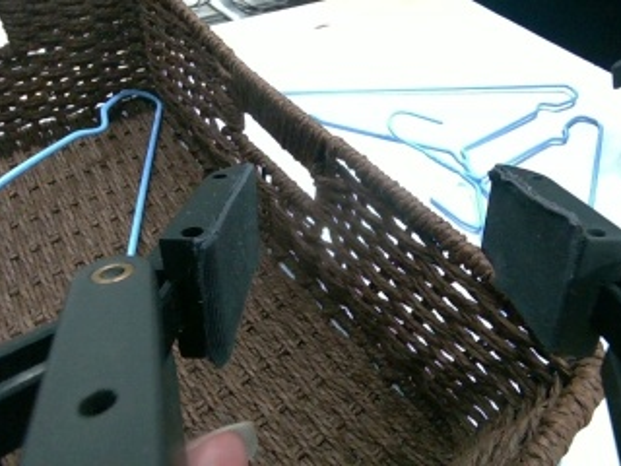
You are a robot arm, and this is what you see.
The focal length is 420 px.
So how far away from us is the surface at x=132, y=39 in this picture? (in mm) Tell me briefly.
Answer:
The surface at x=132, y=39 sits 347 mm from the camera.
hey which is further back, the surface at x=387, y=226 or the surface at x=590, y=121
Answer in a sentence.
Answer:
Of the surface at x=387, y=226 and the surface at x=590, y=121, the more distant from the viewpoint is the surface at x=590, y=121.
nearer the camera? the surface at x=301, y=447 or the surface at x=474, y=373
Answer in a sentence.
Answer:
Of the surface at x=301, y=447 and the surface at x=474, y=373, nearest the camera position is the surface at x=474, y=373.
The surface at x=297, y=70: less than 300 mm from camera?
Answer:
No
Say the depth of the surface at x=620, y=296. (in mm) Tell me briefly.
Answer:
The surface at x=620, y=296 sits 74 mm from the camera.
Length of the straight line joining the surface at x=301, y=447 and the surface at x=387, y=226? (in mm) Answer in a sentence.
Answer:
The segment joining the surface at x=301, y=447 and the surface at x=387, y=226 has a length of 122 mm.
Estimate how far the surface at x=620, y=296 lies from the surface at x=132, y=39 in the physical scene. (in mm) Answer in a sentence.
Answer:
A string stretched from the surface at x=132, y=39 to the surface at x=620, y=296 would measure 376 mm.
